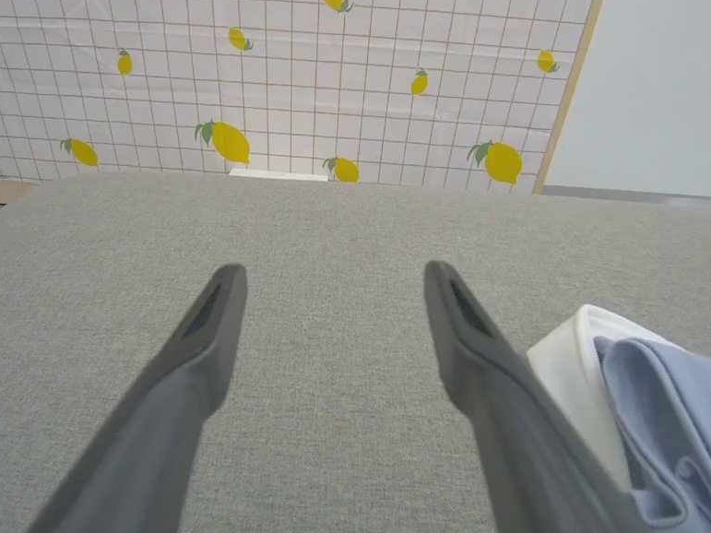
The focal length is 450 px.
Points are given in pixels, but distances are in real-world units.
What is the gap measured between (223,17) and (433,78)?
0.431 m

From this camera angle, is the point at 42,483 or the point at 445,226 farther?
the point at 445,226

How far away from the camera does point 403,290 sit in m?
0.327

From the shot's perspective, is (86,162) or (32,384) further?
(86,162)

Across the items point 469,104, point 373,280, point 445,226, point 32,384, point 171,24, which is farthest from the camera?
point 469,104

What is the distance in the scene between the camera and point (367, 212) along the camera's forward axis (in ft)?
1.393

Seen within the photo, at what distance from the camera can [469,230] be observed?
1.335 feet

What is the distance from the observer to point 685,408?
0.195m

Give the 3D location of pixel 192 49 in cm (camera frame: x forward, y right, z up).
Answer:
(85.6, -32.8, 43.9)

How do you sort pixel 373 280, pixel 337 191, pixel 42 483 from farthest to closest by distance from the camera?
pixel 337 191 → pixel 373 280 → pixel 42 483

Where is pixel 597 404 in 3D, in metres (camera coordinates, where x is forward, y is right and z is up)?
(0.227, 0.116, -0.066)

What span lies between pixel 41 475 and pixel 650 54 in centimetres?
131.5

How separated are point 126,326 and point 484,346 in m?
0.258

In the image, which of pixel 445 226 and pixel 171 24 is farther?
pixel 171 24

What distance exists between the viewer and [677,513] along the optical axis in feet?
0.583

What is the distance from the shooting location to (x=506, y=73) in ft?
2.956

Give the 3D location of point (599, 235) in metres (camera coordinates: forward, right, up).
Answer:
(0.423, 0.221, 0.029)

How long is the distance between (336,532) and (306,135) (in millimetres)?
876

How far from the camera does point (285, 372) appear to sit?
0.261 metres

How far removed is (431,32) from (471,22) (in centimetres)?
7.6

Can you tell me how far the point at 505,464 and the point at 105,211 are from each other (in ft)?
1.388

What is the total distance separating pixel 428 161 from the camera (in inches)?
39.75

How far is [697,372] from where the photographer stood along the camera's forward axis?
221 millimetres
